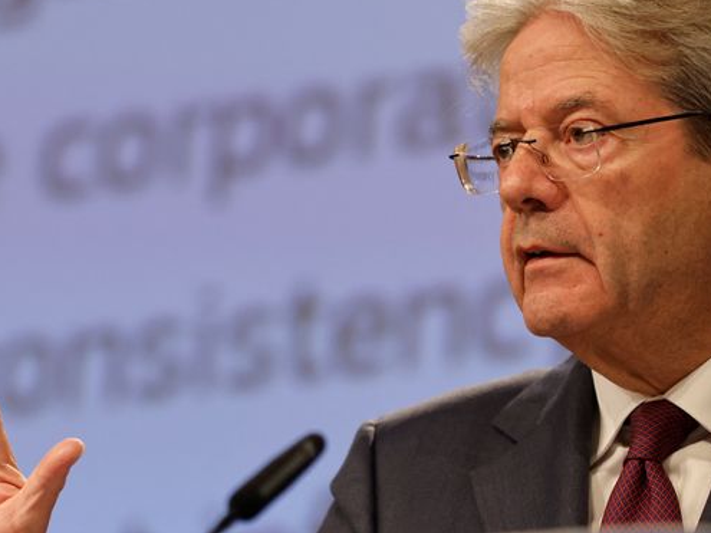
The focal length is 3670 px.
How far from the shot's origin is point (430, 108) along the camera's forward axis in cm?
747

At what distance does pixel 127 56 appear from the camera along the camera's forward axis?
26.7 feet

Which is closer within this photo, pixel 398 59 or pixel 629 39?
pixel 629 39

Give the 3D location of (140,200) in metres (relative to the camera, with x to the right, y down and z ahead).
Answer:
(-0.47, -0.14, 7.96)

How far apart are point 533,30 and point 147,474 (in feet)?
8.01

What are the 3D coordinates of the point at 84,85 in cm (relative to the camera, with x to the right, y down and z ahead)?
(-61, -40, 820)

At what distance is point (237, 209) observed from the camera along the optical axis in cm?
777

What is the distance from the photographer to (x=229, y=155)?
780 cm

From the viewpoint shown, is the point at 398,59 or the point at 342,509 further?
the point at 398,59

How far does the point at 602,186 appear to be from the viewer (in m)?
5.04

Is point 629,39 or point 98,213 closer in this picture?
point 629,39

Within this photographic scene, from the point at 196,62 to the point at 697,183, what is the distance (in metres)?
3.02

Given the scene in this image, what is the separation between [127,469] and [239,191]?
0.66 meters

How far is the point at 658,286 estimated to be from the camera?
503 cm

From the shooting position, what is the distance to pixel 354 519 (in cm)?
522

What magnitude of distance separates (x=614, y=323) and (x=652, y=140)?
27cm

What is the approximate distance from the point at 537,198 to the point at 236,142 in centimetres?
277

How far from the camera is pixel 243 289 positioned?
7637 millimetres

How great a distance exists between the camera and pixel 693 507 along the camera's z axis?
4.84 m

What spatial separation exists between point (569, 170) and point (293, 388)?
7.62ft

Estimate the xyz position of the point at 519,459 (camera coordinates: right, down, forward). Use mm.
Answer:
(228, 268, 5117)
